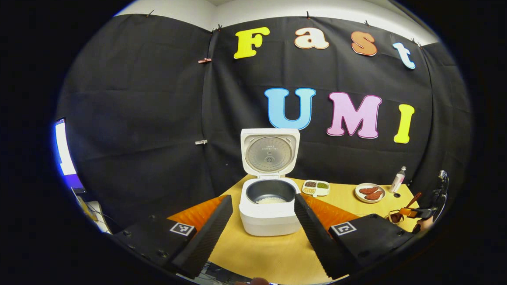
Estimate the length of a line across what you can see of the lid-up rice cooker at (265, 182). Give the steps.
Real span: about 22.2 cm
Edge pixels: (244, 182), (294, 182)
Apparent span = 294 - 244 = 50 px
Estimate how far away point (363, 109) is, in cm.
67.0
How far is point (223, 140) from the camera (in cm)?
106.9
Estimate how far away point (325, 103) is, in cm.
76.7
